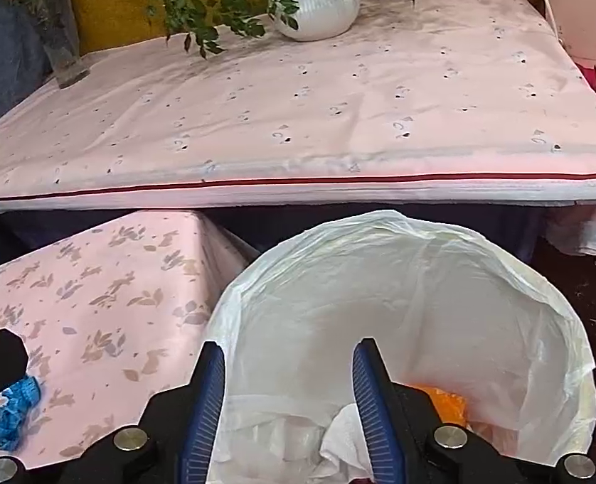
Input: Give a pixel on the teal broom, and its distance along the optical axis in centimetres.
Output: not in view
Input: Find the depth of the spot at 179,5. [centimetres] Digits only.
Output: 57.8
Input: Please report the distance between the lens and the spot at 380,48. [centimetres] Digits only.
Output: 59.6
